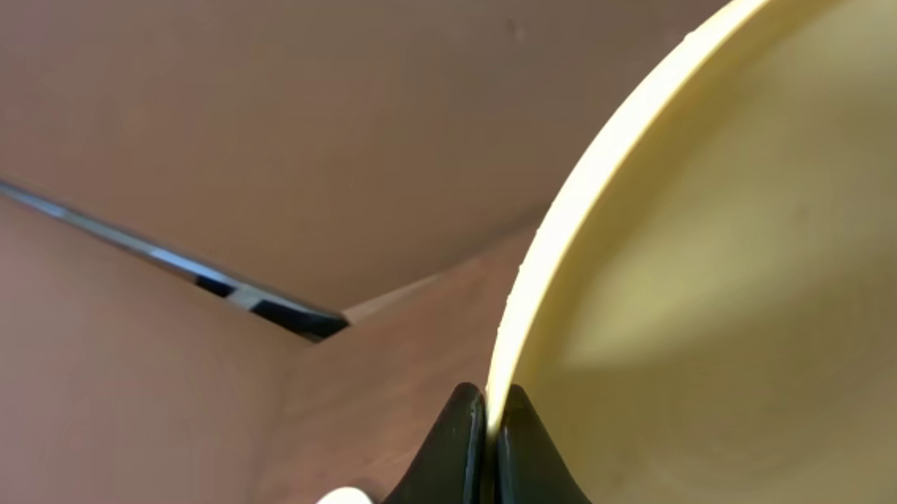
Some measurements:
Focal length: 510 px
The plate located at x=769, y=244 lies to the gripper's right.
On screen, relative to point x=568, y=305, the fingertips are lower.
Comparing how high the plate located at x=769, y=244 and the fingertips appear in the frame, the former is higher.
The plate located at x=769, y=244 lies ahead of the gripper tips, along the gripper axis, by 1.3 centimeters.
